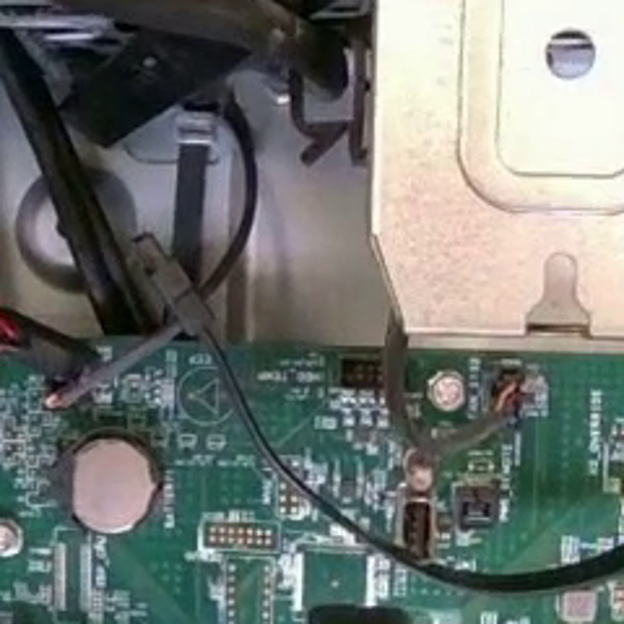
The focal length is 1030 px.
Let's figure out how wide the round battery at x=110, y=484 is. (Unit: centimeters)
Answer: 2.2
Distance of the round battery at x=110, y=484 from the lens (centimeters)?
Answer: 21.8
